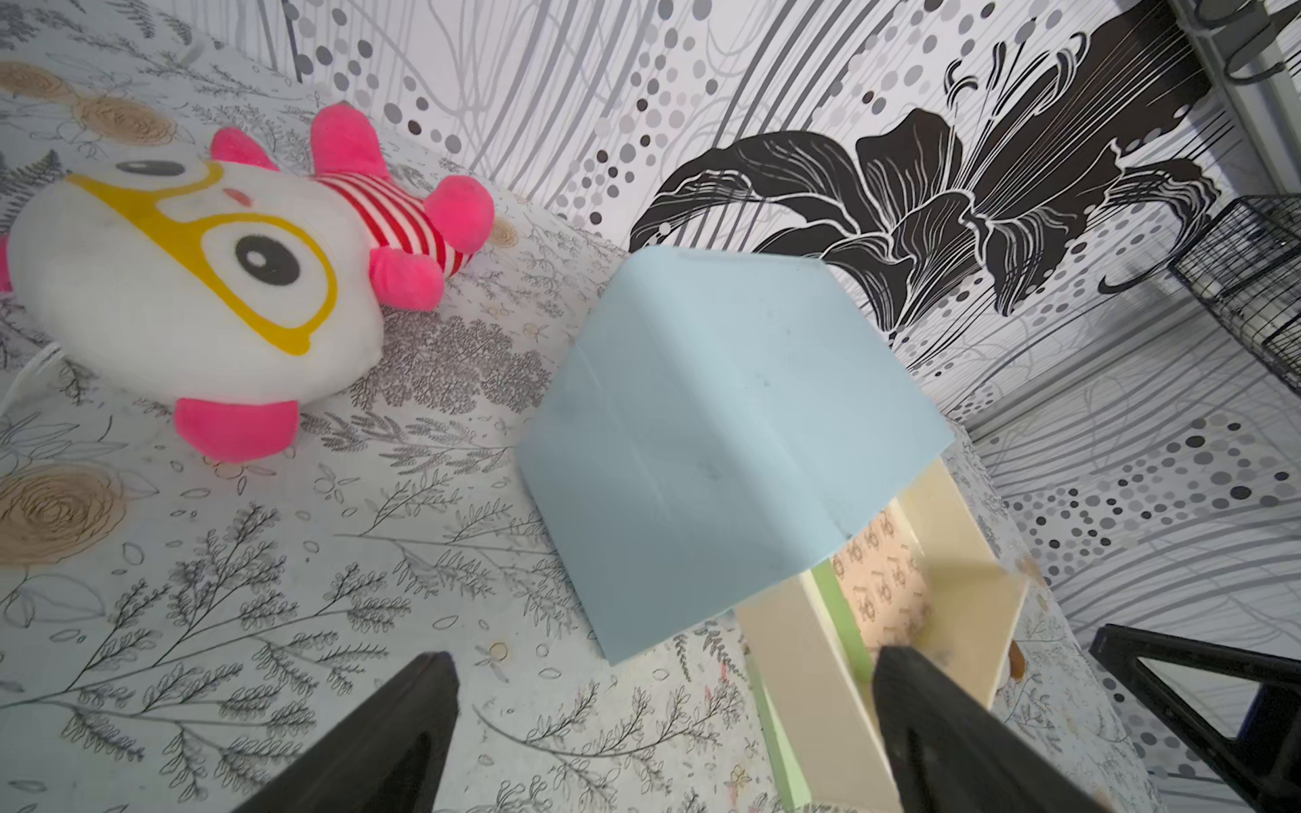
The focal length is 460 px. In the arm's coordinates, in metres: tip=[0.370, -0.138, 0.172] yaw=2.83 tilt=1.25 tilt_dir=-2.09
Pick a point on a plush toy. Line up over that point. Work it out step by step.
Plush toy: at (210, 278)
Going straight down, the gripper lands at: (460, 760)
Gap right in the picture ≈ -0.150 m
Gap up in the picture ≈ 0.129 m
Picture right, in the arm's axes = (cos(yaw), sin(yaw)) = (cos(2.83), sin(2.83)) = (-0.952, 0.307)
Picture up, in the arm's axes = (-sin(yaw), cos(yaw)) = (-0.307, -0.952)
Move = gap right × picture right + gap up × picture up = -0.150 × (-0.952, 0.307) + 0.129 × (-0.307, -0.952) = (0.103, -0.169) m
Target = tip + move = (0.370, -0.138) + (0.103, -0.169) = (0.473, -0.307) m
Length of the move = √(0.103² + (-0.169)²) = 0.198 m
Lined up before the move (within 0.02 m)? 0.198 ≥ 0.02, so no
